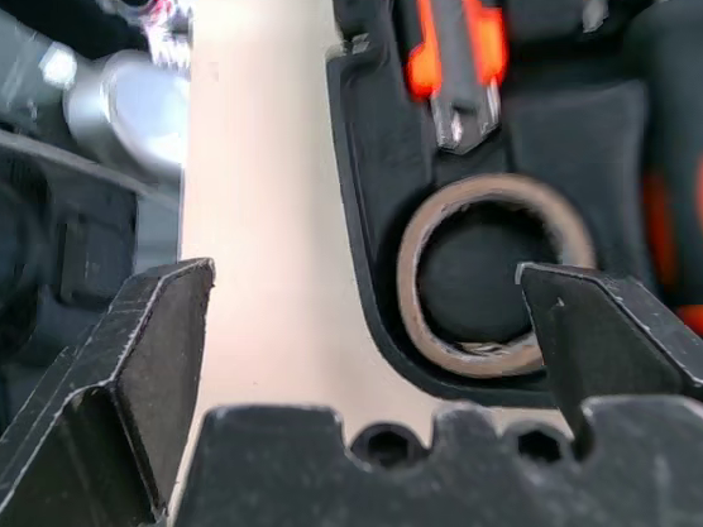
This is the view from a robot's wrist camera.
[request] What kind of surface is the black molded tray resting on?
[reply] A pale beige, smooth surface
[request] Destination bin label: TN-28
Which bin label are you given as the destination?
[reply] The destination bin label is TN-28.
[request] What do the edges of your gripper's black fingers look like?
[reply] Worn and scuffed
[request] Work out how far the surface at [543, 72] is from the camera's viewpoint.
[reply] Roughly 159 millimeters.
[request] Depth reading at the tape roll at pixel [409, 277]?
[reply] 135 millimeters from the camera.
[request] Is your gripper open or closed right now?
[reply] Your gripper is open.
